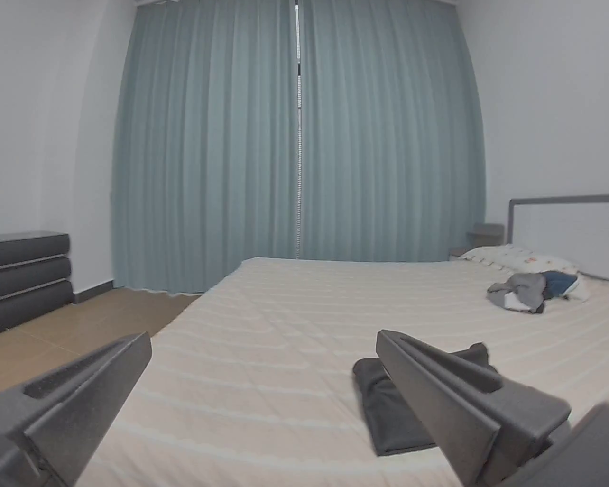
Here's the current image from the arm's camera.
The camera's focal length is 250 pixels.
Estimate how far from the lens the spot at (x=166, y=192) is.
Approximately 176.9 centimetres.

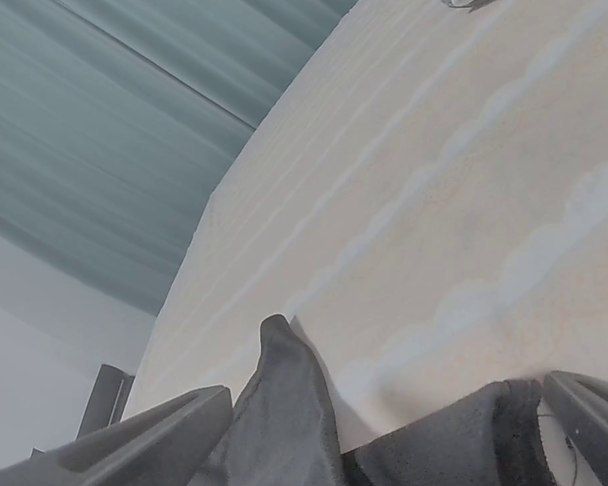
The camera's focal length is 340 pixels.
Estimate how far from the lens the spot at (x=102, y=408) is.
Approximately 187.9 centimetres.

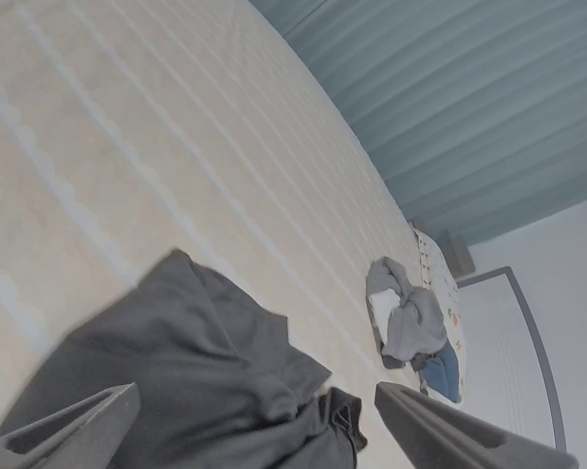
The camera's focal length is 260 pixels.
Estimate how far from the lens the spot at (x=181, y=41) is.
Approximately 35.8 centimetres.

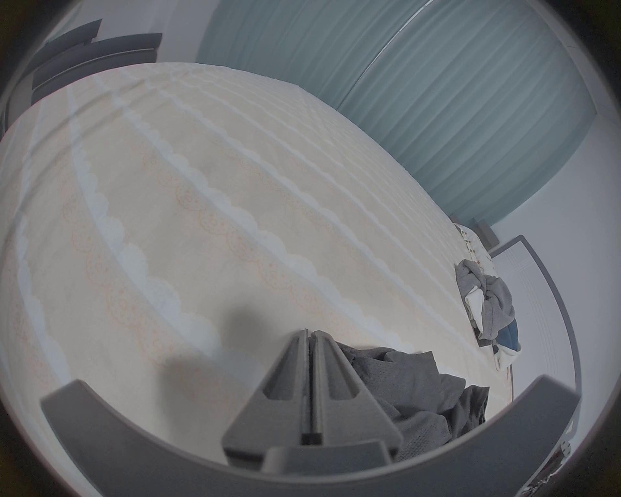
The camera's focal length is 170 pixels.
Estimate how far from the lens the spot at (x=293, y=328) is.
Approximately 10.2 centimetres.

